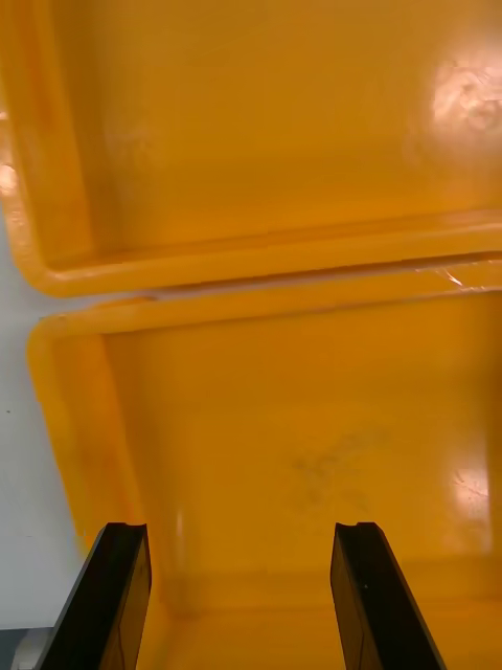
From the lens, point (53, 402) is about 9.5 inches away.
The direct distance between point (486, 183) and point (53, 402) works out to 11.7 inches.
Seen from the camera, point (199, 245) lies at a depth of 10.1 inches.
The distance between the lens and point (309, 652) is 12.5 inches.
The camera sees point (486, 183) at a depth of 10.2 inches.
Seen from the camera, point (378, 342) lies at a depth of 11.3 inches.
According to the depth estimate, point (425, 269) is 8.3 inches from the camera.
